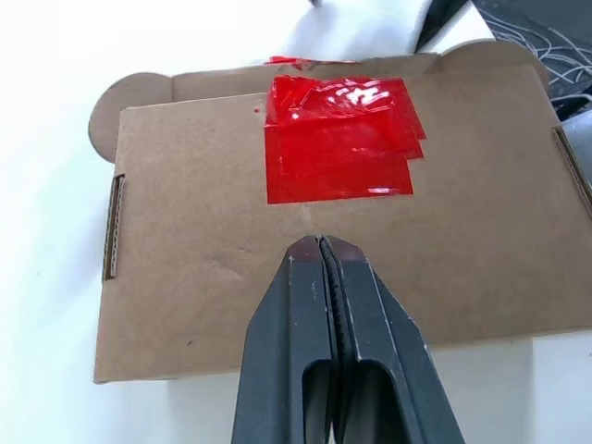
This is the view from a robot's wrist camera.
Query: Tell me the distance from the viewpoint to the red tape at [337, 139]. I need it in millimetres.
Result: 120 millimetres.
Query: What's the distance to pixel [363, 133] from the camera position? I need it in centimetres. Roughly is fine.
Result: 12 centimetres.
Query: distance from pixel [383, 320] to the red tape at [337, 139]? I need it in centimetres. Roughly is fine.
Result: 7 centimetres.
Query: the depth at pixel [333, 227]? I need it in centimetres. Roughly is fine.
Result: 11 centimetres.
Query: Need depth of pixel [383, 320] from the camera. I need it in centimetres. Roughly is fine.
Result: 6 centimetres.
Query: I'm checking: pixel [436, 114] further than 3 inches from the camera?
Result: Yes.
